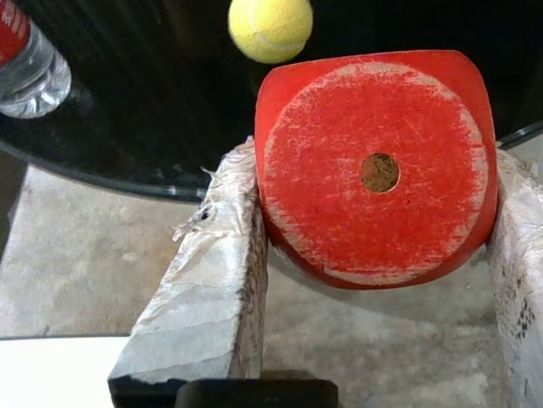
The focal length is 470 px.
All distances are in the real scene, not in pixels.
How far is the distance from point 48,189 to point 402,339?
0.70m

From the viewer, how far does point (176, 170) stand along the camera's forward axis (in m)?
0.37

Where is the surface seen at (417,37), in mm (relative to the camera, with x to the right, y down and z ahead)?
(123, -141, 375)

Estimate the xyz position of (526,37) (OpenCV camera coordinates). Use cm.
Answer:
(20.9, -13.7, 35.2)

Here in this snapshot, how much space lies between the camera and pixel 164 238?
0.84 meters

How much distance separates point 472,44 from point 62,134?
34.7 centimetres

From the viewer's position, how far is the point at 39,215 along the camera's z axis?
3.012ft

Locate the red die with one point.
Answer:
[376,170]

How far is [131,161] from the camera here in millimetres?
378

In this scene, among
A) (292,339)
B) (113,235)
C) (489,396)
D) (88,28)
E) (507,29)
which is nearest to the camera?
(507,29)

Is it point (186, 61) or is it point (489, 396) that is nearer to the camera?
point (186, 61)

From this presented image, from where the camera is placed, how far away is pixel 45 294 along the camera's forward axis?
2.773ft

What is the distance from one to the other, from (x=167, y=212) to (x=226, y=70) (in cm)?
50.9

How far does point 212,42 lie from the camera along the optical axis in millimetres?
418

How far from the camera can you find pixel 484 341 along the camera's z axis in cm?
65.1

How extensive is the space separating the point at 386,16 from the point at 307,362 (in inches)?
20.00

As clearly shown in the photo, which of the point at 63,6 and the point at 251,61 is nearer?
the point at 251,61

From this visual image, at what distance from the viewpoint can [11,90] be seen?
0.39 m
